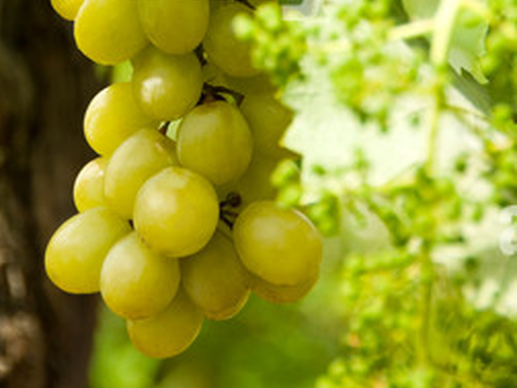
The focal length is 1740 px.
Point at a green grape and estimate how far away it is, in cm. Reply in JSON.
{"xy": [177, 212], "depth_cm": 44.5}
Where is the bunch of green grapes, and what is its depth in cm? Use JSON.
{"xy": [193, 48], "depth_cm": 46.6}
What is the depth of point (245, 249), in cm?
45.5
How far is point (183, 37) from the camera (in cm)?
45.8
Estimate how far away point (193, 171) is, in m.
0.458
